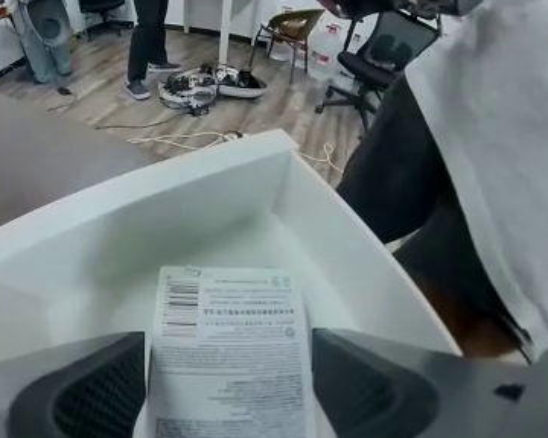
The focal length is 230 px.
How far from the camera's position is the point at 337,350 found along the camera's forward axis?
0.072 meters

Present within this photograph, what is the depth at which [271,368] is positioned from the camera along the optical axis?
9.8 cm

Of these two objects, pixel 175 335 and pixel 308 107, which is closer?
pixel 175 335

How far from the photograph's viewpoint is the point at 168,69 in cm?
154.2

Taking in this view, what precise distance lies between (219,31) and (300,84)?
1262mm

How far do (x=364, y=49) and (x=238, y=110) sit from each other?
101.9 centimetres

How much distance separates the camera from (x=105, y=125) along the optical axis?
3.790 ft

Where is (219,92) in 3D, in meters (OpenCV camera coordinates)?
(-0.340, -0.860, 1.393)

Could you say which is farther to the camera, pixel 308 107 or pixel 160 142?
pixel 308 107

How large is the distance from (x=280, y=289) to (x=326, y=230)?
41 millimetres

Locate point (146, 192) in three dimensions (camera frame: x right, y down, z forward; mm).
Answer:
(-53, -11, 86)

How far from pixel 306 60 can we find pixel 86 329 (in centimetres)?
229.2

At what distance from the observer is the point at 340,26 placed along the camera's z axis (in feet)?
5.080

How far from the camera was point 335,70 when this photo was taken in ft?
5.916

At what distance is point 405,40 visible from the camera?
1.264 meters

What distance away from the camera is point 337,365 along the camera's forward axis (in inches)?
2.75

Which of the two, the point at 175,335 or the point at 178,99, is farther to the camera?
the point at 178,99

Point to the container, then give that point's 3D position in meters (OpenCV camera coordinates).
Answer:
[122,219], at (-0.064, 0.000, 0.084)
